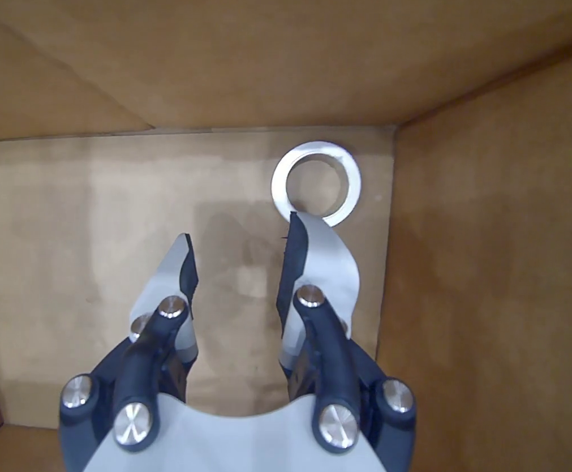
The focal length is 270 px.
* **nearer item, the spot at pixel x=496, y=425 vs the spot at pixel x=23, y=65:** spot at pixel x=23, y=65
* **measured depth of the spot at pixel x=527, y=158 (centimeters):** 9.1
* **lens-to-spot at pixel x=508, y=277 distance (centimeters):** 9.7
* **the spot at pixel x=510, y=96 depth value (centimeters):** 9.5
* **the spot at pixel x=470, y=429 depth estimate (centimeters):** 10.5
